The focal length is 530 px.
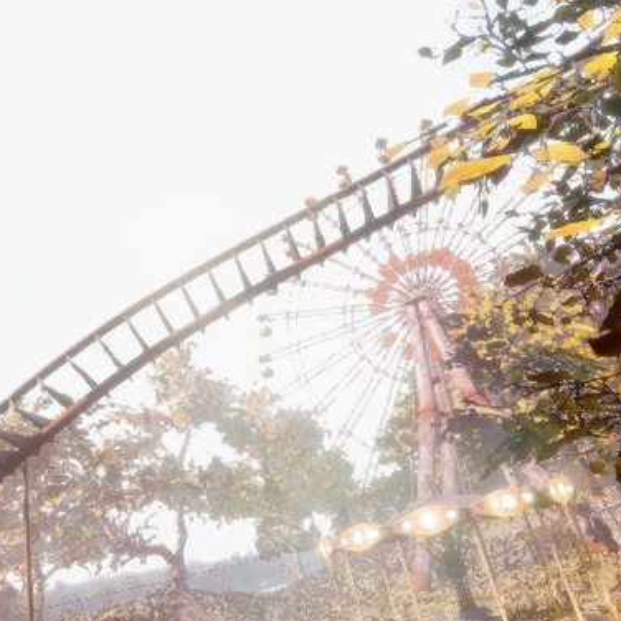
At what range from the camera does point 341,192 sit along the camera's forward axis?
55.0 ft

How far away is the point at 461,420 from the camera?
36091 millimetres

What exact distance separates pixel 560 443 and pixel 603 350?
5.95 ft

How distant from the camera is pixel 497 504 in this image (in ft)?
43.6

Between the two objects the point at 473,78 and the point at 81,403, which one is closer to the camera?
the point at 473,78

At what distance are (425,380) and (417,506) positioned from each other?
37.1 m

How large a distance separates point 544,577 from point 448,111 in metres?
38.3

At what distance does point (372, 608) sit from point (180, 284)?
122 ft

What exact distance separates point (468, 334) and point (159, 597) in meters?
42.9

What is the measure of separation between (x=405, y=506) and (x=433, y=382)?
100 ft

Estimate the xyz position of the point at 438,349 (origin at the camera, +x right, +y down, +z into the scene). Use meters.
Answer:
(12.85, 4.28, 55.02)

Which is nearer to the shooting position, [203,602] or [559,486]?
[559,486]

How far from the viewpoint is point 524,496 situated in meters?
13.5

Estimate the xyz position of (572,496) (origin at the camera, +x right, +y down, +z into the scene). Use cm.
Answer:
(714, 519, 1472)

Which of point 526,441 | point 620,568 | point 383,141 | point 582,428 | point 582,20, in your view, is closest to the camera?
point 582,20

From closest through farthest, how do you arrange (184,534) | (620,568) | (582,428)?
1. (582,428)
2. (620,568)
3. (184,534)

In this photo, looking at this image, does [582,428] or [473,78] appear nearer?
[473,78]

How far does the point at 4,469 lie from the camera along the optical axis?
1433cm

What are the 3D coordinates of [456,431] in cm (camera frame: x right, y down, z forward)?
(971, 837, 3587)

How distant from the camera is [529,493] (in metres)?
13.6

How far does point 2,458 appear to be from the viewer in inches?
569

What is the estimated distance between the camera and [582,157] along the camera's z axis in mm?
4215

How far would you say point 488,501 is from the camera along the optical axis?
43.5ft
